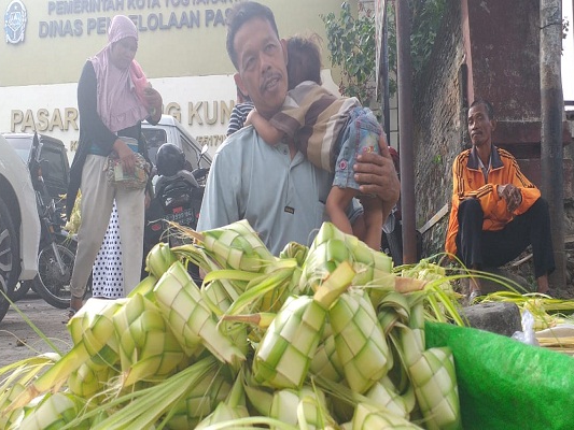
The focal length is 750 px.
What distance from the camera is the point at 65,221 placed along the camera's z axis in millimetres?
9378

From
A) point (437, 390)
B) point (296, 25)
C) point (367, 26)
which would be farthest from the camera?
point (296, 25)

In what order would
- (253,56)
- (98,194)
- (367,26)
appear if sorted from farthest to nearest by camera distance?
(367,26) > (98,194) > (253,56)

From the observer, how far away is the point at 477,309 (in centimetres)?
162

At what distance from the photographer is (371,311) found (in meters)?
0.85

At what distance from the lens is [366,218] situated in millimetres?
2571

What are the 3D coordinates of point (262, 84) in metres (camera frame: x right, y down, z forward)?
(-0.09, -0.45, 2.60)

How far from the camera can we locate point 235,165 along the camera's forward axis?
104 inches

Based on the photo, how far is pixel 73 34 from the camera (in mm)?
20808

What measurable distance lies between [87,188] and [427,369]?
15.9 feet

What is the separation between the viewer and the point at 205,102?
19.7 m

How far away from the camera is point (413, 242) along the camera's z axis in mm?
5123

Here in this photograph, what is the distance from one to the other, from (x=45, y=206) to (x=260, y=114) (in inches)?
262

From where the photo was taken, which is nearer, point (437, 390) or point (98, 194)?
point (437, 390)

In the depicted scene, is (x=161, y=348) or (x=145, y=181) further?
(x=145, y=181)

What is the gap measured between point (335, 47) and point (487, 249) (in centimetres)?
996

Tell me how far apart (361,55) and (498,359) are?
1265 cm

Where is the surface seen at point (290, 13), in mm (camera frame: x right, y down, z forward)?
(86, -5379, 19985)

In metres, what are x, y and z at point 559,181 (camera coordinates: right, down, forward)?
(1.64, -0.20, 4.51)

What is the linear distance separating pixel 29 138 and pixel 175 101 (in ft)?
33.7

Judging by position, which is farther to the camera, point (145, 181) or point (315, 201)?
point (145, 181)

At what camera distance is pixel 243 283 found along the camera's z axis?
1.01 m

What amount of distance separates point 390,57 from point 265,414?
1028 centimetres
